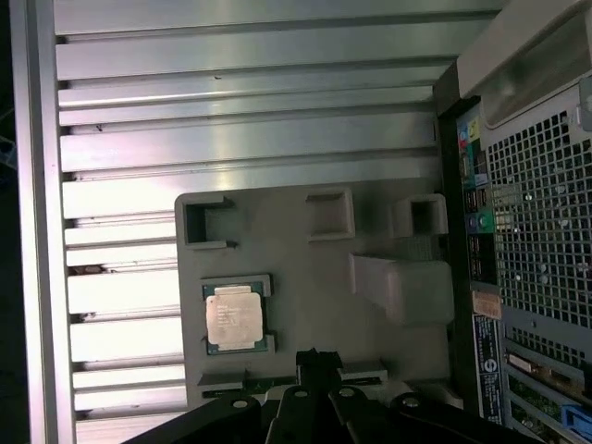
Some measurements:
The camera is 30.8cm above the table.
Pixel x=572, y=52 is 14.2cm above the table.
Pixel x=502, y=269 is 6.1cm above the table.
